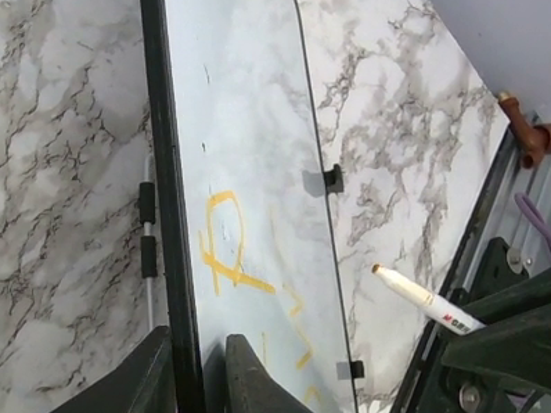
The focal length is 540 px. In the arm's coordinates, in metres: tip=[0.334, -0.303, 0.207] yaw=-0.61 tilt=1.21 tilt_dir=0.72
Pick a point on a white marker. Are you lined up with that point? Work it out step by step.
White marker: at (435, 306)
Going straight down, the gripper lands at: (29, 388)
Error right in the image ≈ 0.126 m
Error up in the image ≈ 0.028 m
Image right, in the arm's axes = (cos(yaw), sin(yaw)) = (cos(-0.61), sin(-0.61)) = (0.820, -0.573)
Image up, in the arm's axes = (-sin(yaw), cos(yaw)) = (0.573, 0.820)
Move = error right × image right + error up × image up = 0.126 × (0.820, -0.573) + 0.028 × (0.573, 0.820) = (0.119, -0.049) m
New position = tip + move = (0.334, -0.303) + (0.119, -0.049) = (0.453, -0.352) m
Distance to move = √(0.119² + (-0.049)²) = 0.129 m
Lined up (within 0.02 m)? 0.129 ≥ 0.02, so no
